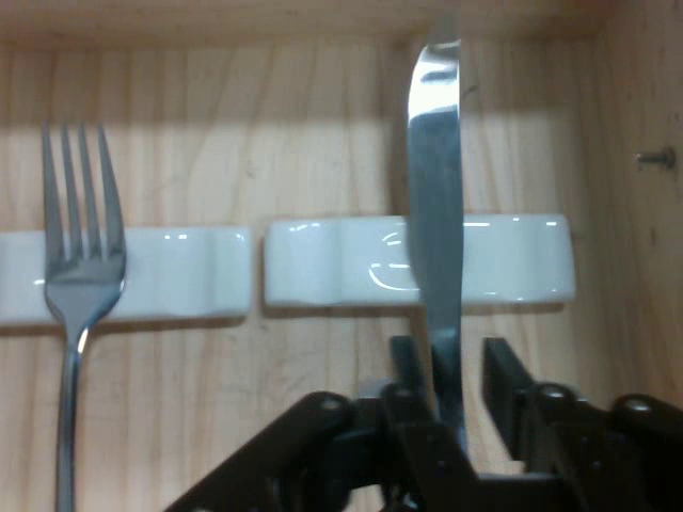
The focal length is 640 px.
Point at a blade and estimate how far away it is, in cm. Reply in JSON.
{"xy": [434, 165], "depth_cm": 24.6}
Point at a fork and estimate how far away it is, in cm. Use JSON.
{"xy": [83, 280], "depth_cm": 22.9}
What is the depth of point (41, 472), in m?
0.226
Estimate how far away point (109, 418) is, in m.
0.231
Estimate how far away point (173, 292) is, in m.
0.232
